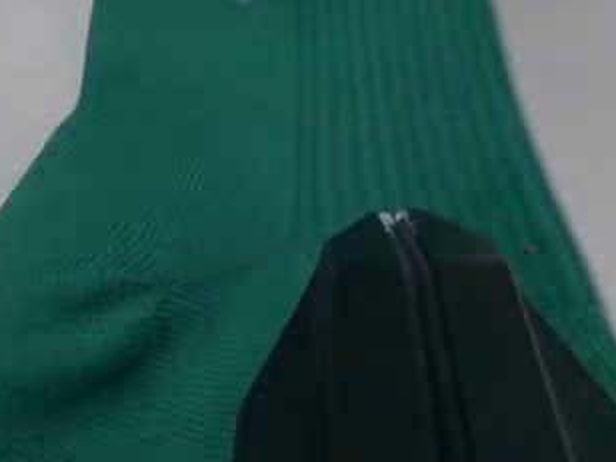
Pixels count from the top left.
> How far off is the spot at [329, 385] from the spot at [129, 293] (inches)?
2 inches
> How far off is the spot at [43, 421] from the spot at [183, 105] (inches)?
2 inches
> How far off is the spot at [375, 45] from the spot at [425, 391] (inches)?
3 inches
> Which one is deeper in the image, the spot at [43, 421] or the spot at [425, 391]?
the spot at [43, 421]
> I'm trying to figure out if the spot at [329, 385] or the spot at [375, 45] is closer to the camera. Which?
the spot at [329, 385]
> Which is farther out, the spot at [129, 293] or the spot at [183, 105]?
the spot at [183, 105]
